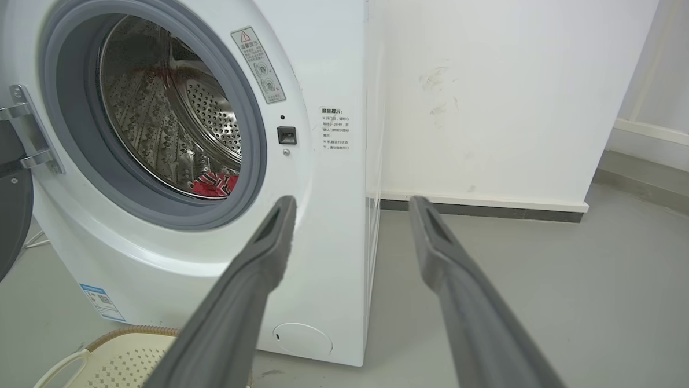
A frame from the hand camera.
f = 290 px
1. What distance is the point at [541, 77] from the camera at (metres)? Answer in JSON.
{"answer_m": 0.765}
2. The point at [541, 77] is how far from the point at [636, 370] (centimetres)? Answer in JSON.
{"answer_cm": 71.4}
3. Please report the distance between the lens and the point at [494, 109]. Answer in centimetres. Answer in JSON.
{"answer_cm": 83.2}
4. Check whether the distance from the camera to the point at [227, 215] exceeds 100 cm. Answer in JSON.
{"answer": false}
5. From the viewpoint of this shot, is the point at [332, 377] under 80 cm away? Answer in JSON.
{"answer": true}
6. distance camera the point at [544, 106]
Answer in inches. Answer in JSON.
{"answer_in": 31.4}
